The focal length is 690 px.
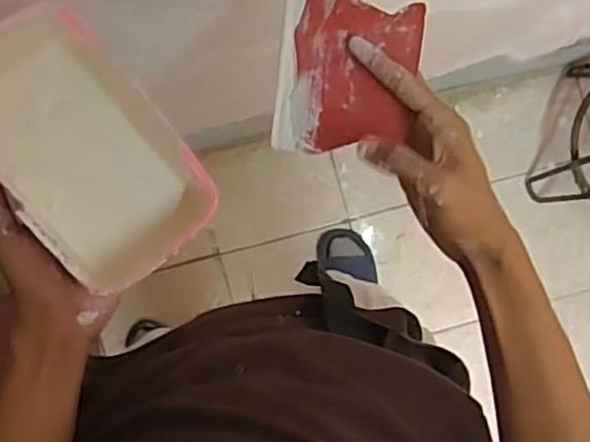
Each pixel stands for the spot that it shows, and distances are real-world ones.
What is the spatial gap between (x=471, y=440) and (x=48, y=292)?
0.992ft

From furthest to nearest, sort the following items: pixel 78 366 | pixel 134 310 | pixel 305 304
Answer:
pixel 134 310 > pixel 305 304 > pixel 78 366

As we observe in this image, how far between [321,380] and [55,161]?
0.250m

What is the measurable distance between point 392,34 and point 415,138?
7.8 centimetres

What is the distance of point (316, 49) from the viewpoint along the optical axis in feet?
1.701

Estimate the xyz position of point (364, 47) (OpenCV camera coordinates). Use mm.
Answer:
(50, -124, 491)

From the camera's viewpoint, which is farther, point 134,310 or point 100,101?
point 134,310

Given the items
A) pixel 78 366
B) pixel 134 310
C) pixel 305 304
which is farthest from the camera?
pixel 134 310

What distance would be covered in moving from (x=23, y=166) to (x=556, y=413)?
401 mm

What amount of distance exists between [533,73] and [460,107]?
20.5 cm

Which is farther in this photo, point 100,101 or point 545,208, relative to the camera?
point 545,208

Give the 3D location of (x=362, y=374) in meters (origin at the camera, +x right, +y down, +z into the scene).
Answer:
(0.044, 0.101, 0.450)

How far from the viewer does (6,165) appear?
493 millimetres

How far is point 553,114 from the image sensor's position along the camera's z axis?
153.9cm

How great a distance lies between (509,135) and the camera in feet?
4.990

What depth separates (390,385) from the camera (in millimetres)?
451

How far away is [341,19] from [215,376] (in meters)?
0.272

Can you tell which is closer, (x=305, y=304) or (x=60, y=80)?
(x=60, y=80)

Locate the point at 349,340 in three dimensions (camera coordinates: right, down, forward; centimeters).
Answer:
(3.7, 8.3, 47.5)

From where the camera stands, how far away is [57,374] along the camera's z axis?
46.5 cm

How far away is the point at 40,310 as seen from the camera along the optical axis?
467 millimetres

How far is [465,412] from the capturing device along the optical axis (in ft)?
1.544

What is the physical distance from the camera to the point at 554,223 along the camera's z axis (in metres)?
1.537
